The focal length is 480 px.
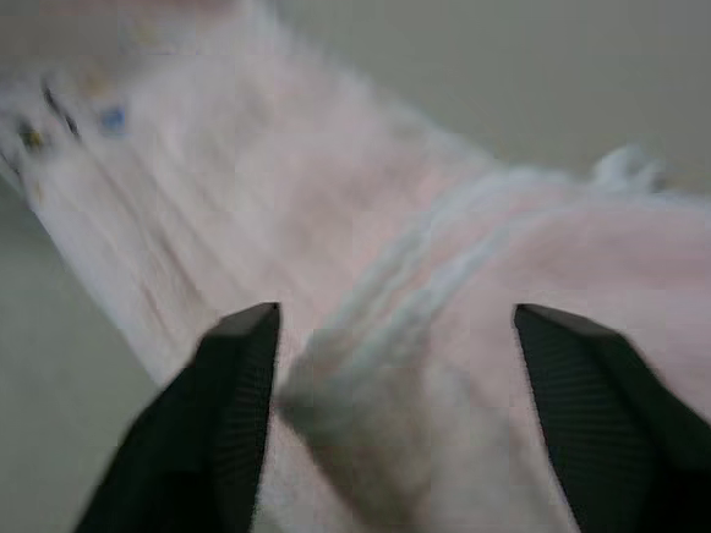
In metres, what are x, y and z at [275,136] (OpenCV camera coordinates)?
(-0.030, -0.049, 0.180)

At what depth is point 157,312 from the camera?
0.476ft

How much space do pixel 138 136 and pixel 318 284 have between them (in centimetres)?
10.0

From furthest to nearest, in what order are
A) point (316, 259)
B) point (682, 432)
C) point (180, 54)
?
1. point (180, 54)
2. point (316, 259)
3. point (682, 432)

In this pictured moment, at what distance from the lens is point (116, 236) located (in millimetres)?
160

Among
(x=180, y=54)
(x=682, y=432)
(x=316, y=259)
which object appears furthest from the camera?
(x=180, y=54)

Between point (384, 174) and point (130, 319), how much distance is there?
95mm

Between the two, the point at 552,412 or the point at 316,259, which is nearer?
the point at 552,412

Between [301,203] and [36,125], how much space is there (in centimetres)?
11.8

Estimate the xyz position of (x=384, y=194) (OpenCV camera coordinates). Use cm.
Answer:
(1.0, -2.4, 16.1)

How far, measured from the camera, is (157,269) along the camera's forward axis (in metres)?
0.152

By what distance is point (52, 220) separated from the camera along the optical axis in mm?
168

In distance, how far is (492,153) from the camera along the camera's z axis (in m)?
0.166

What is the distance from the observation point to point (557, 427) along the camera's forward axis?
87mm

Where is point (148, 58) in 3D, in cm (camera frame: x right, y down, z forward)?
(-9.1, -9.2, 20.9)

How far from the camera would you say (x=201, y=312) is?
0.468 ft

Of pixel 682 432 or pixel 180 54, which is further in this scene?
pixel 180 54

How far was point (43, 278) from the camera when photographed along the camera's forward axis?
15.9 cm

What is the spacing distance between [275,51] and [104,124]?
0.252 feet

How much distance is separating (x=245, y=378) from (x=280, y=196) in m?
0.098

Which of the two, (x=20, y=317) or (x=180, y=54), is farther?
(x=180, y=54)

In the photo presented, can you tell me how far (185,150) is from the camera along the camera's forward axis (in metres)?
0.176
